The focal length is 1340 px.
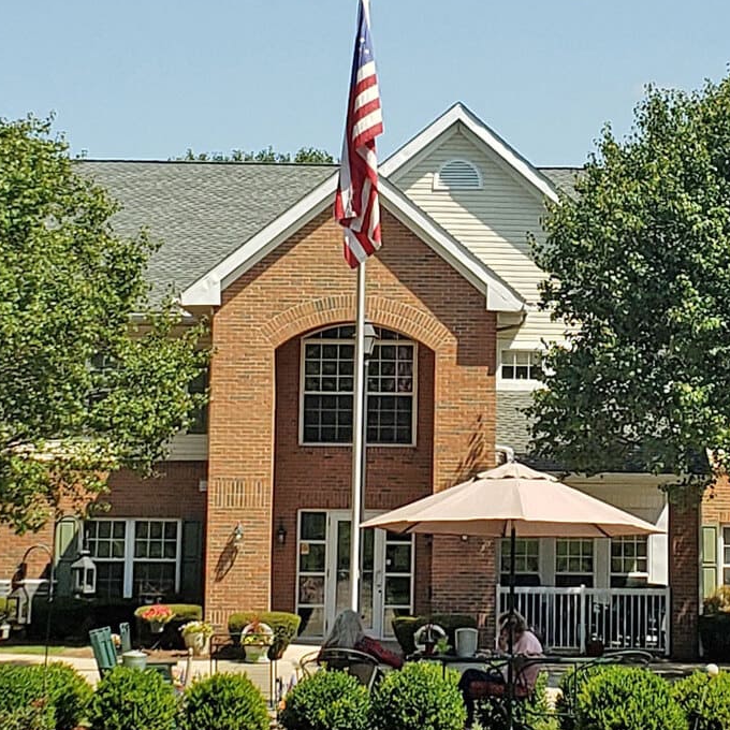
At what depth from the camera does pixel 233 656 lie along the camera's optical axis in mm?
22668

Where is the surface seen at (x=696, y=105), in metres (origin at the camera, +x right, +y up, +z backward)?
(5.44, 4.26, -21.96)

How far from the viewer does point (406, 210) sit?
23.8 metres

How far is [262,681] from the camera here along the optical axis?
59.8 feet

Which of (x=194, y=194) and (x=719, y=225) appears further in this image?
(x=194, y=194)

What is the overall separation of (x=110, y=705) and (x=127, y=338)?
937cm

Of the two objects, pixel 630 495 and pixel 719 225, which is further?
pixel 630 495

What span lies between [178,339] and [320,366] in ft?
9.69

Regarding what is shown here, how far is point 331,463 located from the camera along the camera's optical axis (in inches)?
991

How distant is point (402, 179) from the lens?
1173 inches

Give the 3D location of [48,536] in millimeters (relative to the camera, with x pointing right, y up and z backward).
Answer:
(-6194, -3354, -26185)

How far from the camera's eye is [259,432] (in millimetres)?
23749

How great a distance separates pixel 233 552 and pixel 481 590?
4.42 meters

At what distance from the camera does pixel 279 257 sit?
78.7 feet

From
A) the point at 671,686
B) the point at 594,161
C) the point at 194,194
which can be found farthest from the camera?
the point at 194,194

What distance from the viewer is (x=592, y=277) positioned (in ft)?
71.7

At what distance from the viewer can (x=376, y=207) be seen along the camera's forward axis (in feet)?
58.3

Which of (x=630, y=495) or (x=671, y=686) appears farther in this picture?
(x=630, y=495)

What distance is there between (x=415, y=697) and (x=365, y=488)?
1191 cm

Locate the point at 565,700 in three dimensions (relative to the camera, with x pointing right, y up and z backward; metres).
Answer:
(2.14, -3.58, -14.28)

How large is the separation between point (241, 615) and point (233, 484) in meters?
2.32

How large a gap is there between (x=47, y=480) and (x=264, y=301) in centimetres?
559

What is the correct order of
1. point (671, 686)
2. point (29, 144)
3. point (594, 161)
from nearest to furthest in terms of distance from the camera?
point (671, 686), point (29, 144), point (594, 161)
